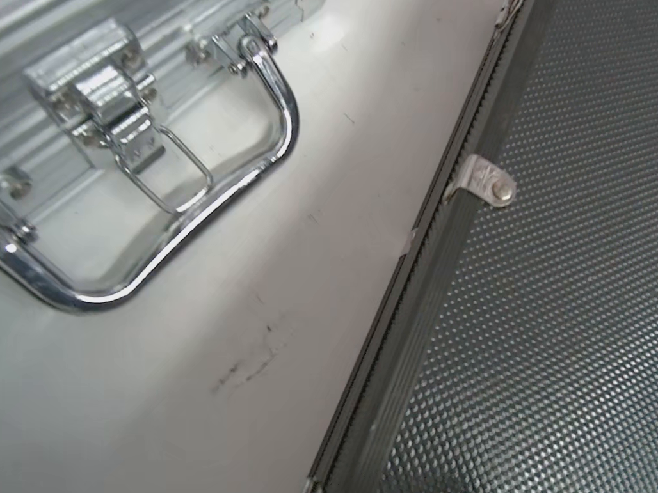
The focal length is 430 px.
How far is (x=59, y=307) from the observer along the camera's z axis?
129mm

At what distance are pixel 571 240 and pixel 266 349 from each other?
0.326ft

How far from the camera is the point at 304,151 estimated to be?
167mm

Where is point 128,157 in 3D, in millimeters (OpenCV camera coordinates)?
(-62, -26, 140)

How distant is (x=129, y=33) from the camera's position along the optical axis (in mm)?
115

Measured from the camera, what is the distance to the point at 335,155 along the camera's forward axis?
0.553 ft

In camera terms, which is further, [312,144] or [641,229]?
[312,144]

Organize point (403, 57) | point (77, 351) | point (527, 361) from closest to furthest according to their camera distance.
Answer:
1. point (527, 361)
2. point (77, 351)
3. point (403, 57)

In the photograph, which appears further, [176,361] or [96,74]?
[176,361]

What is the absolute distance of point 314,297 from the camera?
0.152m

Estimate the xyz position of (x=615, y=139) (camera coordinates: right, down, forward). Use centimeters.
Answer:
(8.7, -3.0, 12.4)

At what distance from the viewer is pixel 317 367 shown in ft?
0.479

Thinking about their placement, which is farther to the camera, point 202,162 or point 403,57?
point 403,57

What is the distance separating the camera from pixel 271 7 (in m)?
0.155

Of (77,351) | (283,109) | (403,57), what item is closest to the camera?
(77,351)

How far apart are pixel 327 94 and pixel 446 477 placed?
0.136 m

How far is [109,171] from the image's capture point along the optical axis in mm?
151

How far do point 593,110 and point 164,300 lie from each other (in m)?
0.145

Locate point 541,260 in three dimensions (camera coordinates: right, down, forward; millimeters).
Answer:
(57, 4, 111)

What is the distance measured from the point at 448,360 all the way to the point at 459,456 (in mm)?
20

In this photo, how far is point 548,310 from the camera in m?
0.109

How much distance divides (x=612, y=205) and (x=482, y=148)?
0.045 m

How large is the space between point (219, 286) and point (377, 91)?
0.323 feet
